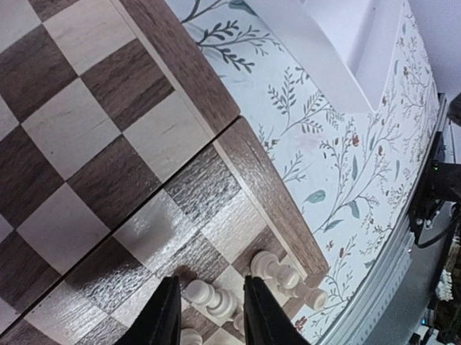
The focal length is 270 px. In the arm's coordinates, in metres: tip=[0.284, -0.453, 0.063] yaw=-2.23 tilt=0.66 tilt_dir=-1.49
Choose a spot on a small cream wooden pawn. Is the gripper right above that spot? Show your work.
Small cream wooden pawn: at (266, 266)
Spot straight below the gripper: (179, 258)
Error right in the image ≈ 0.046 m
Error up in the image ≈ -0.011 m
Image right, in the arm's axes = (cos(yaw), sin(yaw)) = (cos(-2.23), sin(-2.23)) = (-0.612, -0.790)
Image up, in the arm's axes = (-sin(yaw), cos(yaw)) = (0.790, -0.612)
Move = error right × image right + error up × image up = 0.046 × (-0.612, -0.790) + (-0.011) × (0.790, -0.612) = (-0.037, -0.030) m
Goal = tip + move = (0.284, -0.453) + (-0.037, -0.030) = (0.247, -0.483) m
Length of the move = √((-0.037)² + (-0.030)²) = 0.048 m
Lined up (within 0.02 m)? 0.048 ≥ 0.02, so no
